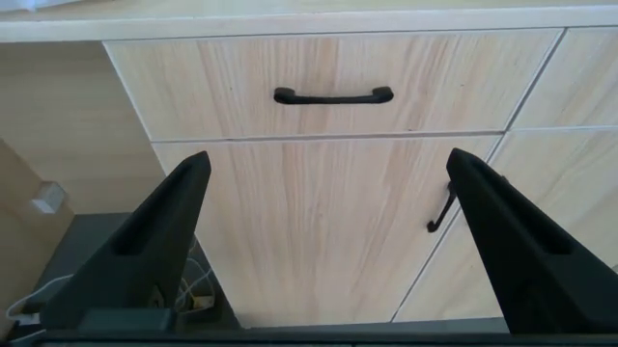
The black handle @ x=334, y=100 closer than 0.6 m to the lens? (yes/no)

yes

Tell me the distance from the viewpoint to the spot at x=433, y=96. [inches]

It's about 14.2 in away.

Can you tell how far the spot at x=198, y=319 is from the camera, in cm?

Looks like 100.9 cm.

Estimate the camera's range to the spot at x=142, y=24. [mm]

About 273 mm.

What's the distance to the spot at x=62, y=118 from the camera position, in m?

I'd say 0.899 m.

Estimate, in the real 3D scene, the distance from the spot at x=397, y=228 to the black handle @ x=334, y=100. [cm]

Looks like 34.6 cm.

